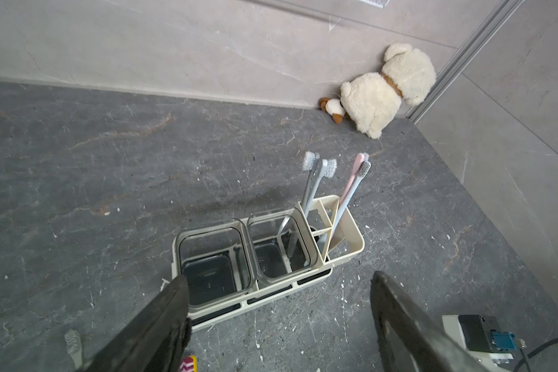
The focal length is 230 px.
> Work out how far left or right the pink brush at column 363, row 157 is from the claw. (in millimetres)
right 109
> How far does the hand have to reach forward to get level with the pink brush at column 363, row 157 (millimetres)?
213
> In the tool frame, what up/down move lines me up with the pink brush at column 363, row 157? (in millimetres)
down 50
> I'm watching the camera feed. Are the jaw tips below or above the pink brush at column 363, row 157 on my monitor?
below
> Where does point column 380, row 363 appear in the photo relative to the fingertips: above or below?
below
